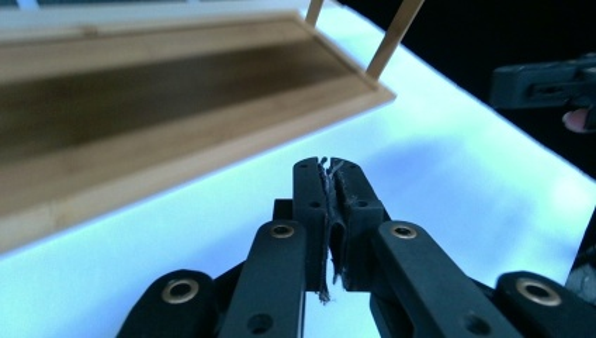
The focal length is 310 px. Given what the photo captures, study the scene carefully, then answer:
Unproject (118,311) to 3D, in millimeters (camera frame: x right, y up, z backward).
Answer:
(-105, -84, -178)

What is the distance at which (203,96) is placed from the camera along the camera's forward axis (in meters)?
0.309

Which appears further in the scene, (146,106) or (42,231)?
(146,106)

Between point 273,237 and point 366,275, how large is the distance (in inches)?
1.17

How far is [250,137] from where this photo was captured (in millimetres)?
286

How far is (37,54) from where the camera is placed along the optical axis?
279mm

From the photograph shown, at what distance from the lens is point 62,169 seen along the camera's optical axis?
217 mm

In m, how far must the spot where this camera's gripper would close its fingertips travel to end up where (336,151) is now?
0.211

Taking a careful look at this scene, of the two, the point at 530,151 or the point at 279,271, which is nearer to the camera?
the point at 279,271

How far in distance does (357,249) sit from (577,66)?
0.220 m

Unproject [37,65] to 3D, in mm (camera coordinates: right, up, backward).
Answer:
(-233, 93, -270)

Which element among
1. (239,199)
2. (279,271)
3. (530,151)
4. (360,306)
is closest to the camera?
(279,271)

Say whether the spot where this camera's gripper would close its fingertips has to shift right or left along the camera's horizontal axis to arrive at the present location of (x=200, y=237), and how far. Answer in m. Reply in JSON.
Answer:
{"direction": "left", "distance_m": 0.080}

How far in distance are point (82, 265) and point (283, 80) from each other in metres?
0.269

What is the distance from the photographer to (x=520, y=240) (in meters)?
0.315

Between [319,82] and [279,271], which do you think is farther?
[319,82]

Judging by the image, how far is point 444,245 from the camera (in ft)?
0.923

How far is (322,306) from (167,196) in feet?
0.460

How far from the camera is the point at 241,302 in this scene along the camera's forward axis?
5.2cm

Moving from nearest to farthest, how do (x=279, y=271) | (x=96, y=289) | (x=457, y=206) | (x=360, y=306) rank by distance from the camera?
(x=279, y=271) < (x=96, y=289) < (x=360, y=306) < (x=457, y=206)

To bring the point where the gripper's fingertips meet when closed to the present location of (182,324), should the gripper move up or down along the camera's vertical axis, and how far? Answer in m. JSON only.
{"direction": "down", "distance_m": 0.018}

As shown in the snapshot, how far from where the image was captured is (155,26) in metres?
0.358

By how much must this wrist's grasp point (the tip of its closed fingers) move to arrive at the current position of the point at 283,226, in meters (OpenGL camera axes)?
(-0.013, -0.006, 0.039)

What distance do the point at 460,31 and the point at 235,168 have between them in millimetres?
885

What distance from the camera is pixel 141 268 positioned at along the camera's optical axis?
0.196m

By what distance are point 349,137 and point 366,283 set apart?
269 millimetres

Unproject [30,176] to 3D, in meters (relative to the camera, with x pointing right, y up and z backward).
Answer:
(-0.183, -0.005, -0.207)
